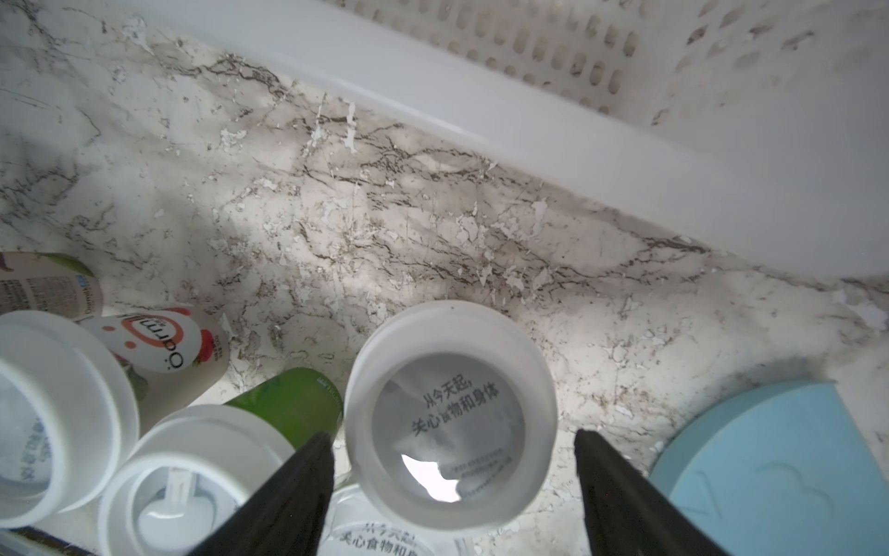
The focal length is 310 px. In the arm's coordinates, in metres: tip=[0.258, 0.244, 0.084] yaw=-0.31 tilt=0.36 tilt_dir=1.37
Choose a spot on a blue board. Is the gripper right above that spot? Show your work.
Blue board: pixel (770, 473)
Going straight down, the gripper lands at: (449, 445)
Error right in the picture ≈ 0.172 m
Error up in the picture ≈ -0.055 m
Picture right, in the arm's axes = (cos(yaw), sin(yaw)) = (cos(-0.31), sin(-0.31)) = (0.952, -0.305)
Picture up, in the arm's axes = (-sin(yaw), cos(yaw)) = (0.305, 0.952)
Move = error right * picture right + error up * picture up = 0.172 * (0.952, -0.305) + (-0.055) * (0.305, 0.952) = (0.147, -0.105) m
Goal = tip + move = (0.258, 0.244) + (0.147, -0.105) = (0.405, 0.139) m
Length of the move = sqrt(0.147^2 + (-0.105)^2) = 0.181 m
Lined up (within 0.02 m)? 0.181 >= 0.02, so no
